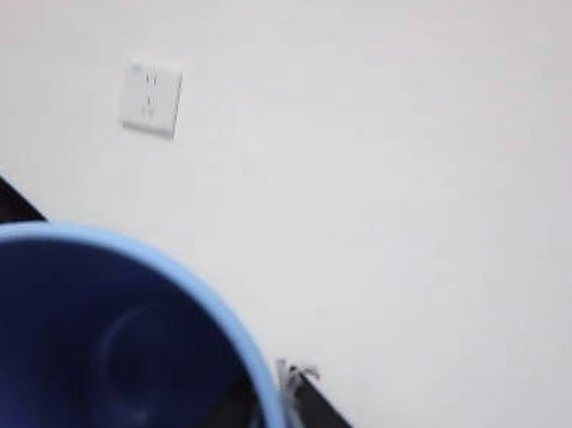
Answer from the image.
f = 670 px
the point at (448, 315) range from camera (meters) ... 0.724
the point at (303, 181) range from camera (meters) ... 0.797
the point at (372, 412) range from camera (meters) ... 0.745
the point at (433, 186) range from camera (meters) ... 0.739
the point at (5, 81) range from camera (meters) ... 0.945
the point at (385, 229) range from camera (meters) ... 0.756
